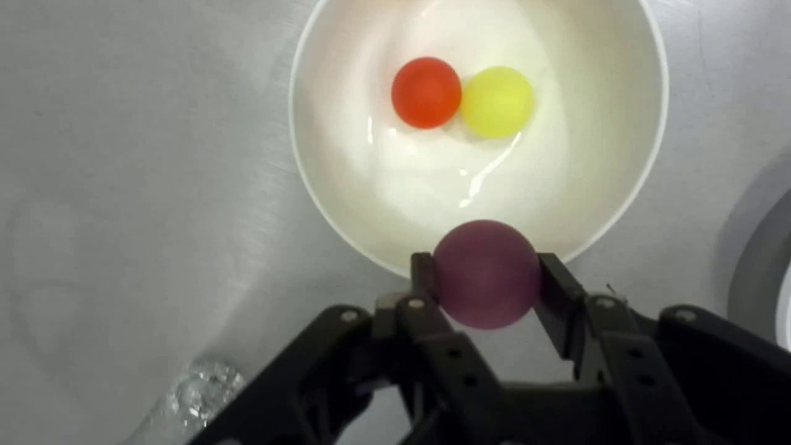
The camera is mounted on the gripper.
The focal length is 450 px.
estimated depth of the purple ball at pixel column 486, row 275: 14.5 cm
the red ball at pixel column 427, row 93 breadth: 3.7 cm
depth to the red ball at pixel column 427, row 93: 24.0 cm
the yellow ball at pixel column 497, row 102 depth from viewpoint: 23.7 cm
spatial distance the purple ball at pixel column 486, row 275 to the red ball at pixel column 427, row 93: 12.8 cm
